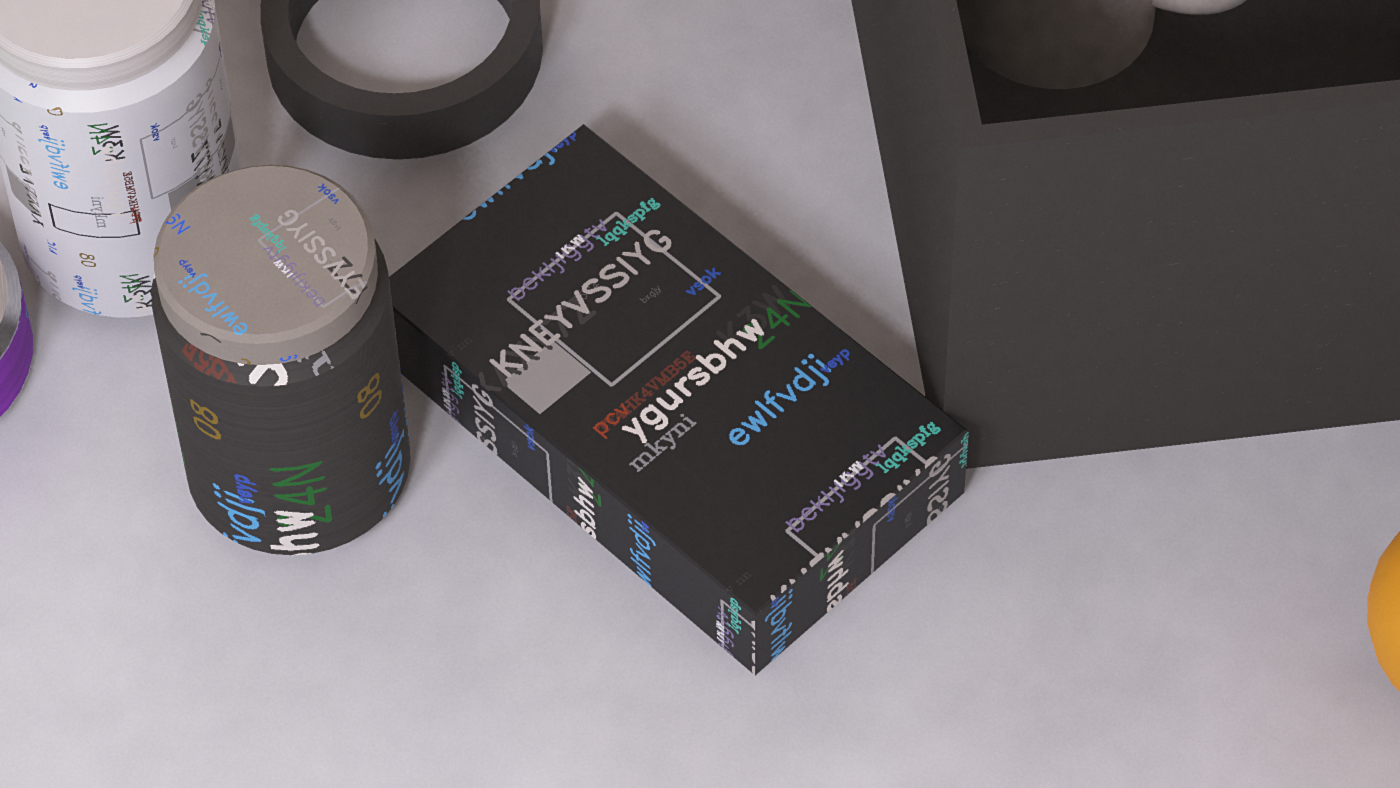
(1) Depth reading at the box at pixel (673, 397), in m?
Solution: Around 1.35m.
(2) Please work out how wide the jar at pixel (281, 359) is. In m, please.
Solution: Around 0.07m.
(3) i wonder if the box at pixel (673, 397) is wider than 0.06m
True or false?
Solution: True.
(4) The box at pixel (673, 397), length end to end, in m?
Solution: Around 0.18m.
(5) What's the camera's distance to the jar at pixel (281, 359), in m?
Solution: Around 1.27m.
